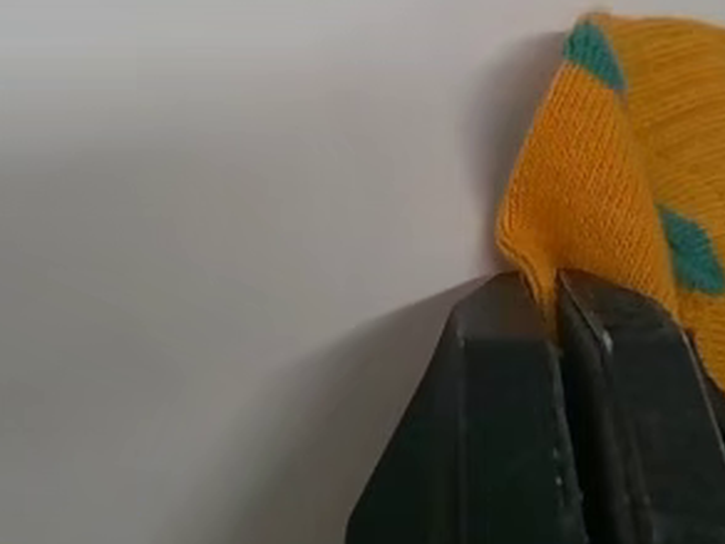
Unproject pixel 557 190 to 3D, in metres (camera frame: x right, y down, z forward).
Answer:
(0.020, -0.008, 0.098)

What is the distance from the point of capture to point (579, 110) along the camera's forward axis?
0.100m

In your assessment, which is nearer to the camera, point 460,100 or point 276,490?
point 276,490

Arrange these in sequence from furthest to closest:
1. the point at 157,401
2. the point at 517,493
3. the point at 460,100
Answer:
the point at 460,100 > the point at 157,401 > the point at 517,493

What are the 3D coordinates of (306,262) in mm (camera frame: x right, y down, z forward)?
(-5, -1, 95)

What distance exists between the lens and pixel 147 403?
8.6 centimetres

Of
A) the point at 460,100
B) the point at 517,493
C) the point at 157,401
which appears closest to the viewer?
the point at 517,493

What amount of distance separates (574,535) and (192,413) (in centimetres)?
3.8

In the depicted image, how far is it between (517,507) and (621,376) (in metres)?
0.016

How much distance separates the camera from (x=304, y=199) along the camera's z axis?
0.097 m

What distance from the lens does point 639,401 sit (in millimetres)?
71

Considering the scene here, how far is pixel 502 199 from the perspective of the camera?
0.104m

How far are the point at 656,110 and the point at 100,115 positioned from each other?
0.063 m

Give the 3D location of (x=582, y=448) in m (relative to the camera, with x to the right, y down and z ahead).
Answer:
(0.016, 0.013, 0.072)

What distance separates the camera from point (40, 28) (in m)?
0.091

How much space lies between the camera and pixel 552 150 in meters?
0.099

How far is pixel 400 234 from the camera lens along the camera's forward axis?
0.329 ft

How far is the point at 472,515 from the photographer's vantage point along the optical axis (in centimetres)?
6.3

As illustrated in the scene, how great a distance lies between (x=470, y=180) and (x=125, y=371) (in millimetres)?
42

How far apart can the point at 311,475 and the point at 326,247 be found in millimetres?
22

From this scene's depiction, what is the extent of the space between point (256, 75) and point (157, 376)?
1.24 inches

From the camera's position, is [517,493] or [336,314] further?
[336,314]
